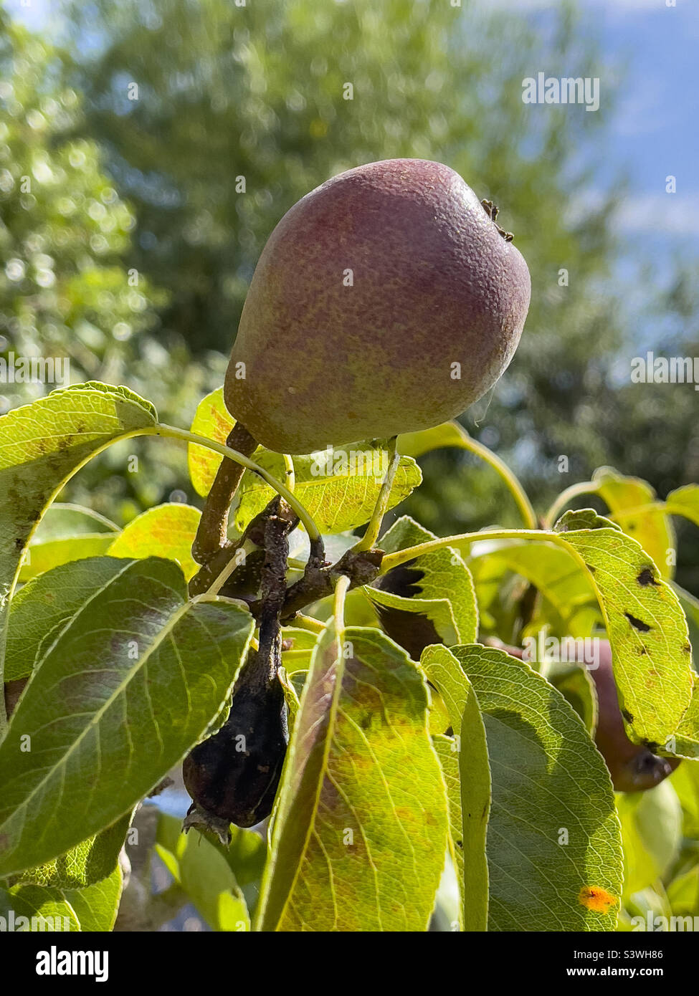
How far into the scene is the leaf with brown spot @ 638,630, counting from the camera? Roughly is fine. 27cm
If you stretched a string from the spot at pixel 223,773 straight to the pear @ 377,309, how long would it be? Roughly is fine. 9cm
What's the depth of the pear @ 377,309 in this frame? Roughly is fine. 22cm
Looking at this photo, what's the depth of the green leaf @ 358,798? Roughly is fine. 22cm
